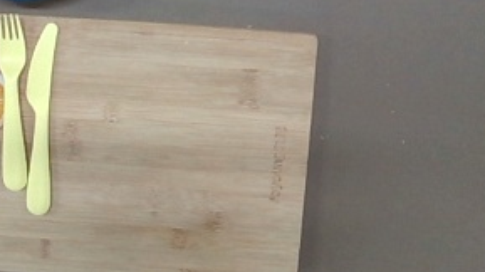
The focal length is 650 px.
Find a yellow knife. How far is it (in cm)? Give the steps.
Position in the image: (39, 78)
Edge pixels: (35, 214), (43, 31)
Size in pixels = √((43 - 35)² + (214 - 31)²) = 183 px
True size ≈ 16.5 cm
Distance = focal length · true size / size in pixels = 650 · 16.5 / 183 = 58.6 cm
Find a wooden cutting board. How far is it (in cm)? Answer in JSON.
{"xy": [182, 126], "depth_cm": 58.0}
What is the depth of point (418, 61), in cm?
58.0
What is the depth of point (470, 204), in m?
0.589
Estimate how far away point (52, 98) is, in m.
0.581
